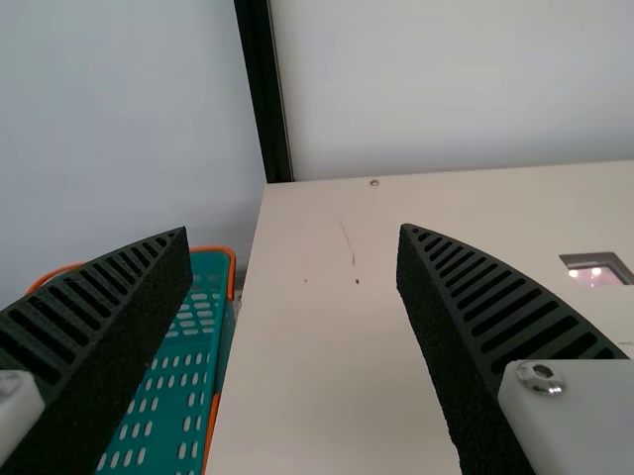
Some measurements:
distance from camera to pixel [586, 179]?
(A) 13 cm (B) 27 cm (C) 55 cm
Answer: C
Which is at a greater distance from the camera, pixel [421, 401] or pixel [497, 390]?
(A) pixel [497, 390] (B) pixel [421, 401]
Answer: B
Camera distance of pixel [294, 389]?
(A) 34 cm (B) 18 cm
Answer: A
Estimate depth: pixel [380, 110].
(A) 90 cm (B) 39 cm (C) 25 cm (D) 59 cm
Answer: D
